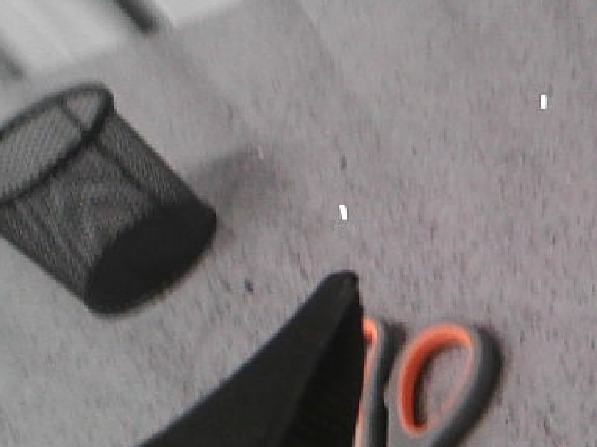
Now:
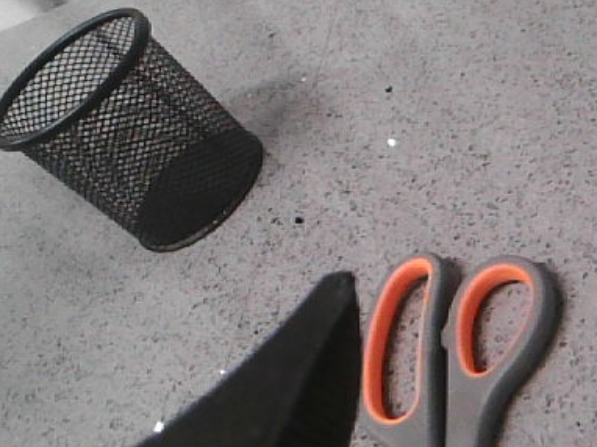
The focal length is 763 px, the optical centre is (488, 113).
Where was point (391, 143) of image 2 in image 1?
[343, 213]
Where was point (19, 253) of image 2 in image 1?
out of view
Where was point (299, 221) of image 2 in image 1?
[249, 288]
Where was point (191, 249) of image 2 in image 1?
[139, 314]
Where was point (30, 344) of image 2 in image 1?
out of view
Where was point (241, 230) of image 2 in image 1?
[190, 296]
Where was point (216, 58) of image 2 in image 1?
[174, 131]
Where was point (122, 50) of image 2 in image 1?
[83, 122]
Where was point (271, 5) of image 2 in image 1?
[231, 82]
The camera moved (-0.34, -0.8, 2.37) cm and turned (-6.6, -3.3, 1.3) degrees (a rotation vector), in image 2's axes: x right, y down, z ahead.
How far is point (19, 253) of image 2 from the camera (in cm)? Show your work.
Same point in image 1: out of view, so can't triangulate
Estimated depth ≈ 46.6 cm
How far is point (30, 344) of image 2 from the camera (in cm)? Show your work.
Same point in image 1: out of view, so can't triangulate
Estimated depth ≈ 40.0 cm
